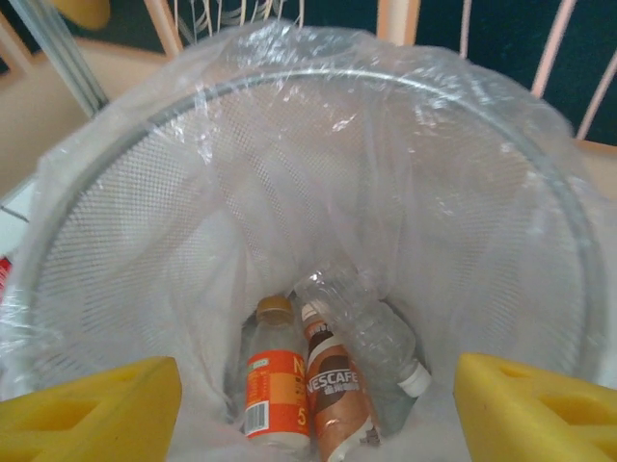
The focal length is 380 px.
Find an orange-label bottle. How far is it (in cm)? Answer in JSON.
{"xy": [275, 382], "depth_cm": 34.6}
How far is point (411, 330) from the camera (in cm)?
37.3
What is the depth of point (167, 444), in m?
0.087
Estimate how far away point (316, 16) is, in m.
0.448
